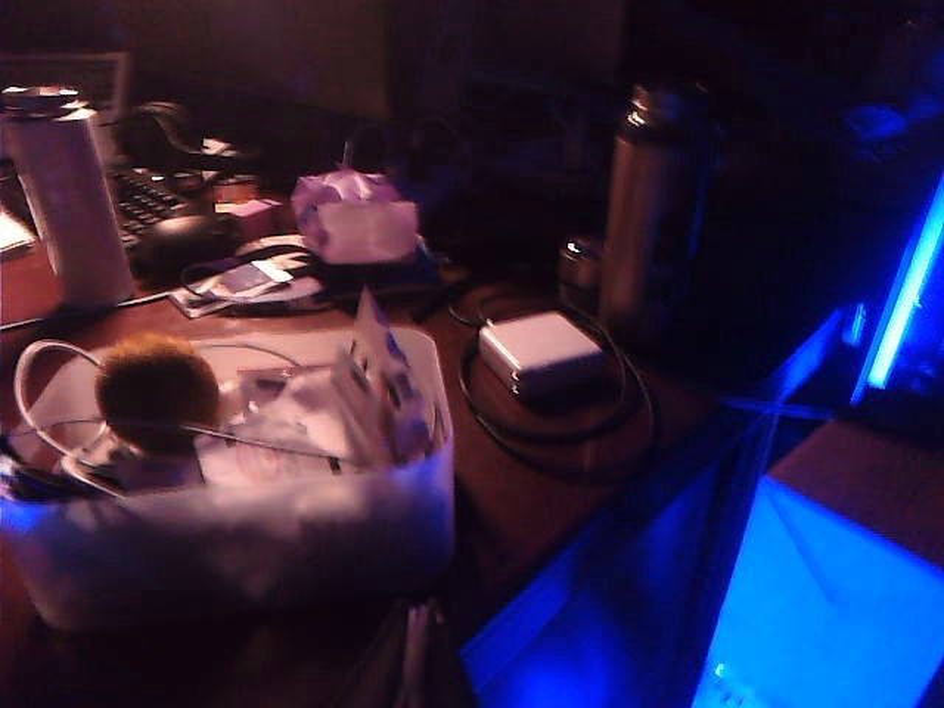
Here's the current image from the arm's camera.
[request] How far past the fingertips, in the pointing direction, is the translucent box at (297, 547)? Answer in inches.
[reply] about 6.7 in
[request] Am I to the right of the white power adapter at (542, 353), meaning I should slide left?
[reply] no
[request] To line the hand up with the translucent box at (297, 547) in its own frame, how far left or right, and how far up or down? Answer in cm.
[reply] left: 8.5 cm; down: 17.5 cm
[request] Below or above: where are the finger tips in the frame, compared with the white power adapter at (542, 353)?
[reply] below
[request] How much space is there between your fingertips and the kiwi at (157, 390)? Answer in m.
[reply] about 0.302 m
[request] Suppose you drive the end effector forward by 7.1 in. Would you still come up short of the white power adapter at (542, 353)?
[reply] yes
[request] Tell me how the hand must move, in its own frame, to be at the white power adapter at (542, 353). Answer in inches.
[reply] right: 2.0 in; down: 7.8 in; forward: 15.5 in
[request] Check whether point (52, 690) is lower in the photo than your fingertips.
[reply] yes
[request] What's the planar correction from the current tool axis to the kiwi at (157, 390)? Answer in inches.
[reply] left: 6.5 in; down: 4.7 in
